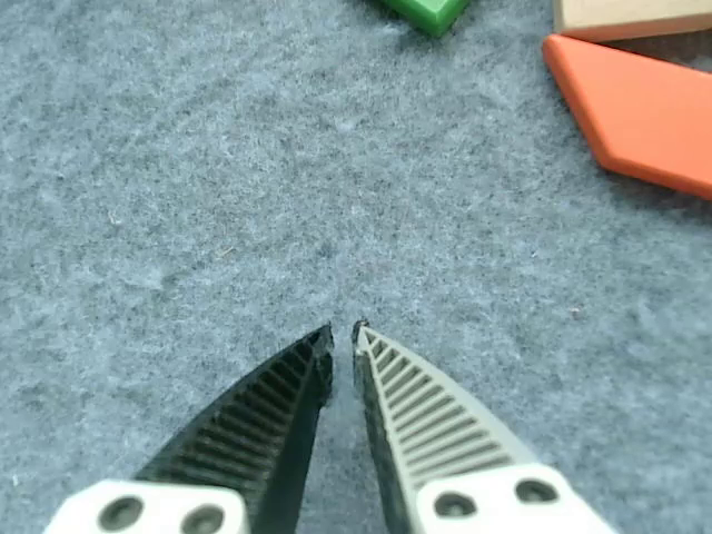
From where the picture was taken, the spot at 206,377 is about fourteen centimetres away.
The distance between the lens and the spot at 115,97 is fifteen centimetres.
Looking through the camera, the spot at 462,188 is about thirteen centimetres away.
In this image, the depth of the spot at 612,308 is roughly twelve centimetres.
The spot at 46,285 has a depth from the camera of fifteen centimetres.
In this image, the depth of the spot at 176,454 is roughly nine centimetres.
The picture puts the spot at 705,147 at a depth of eleven centimetres.
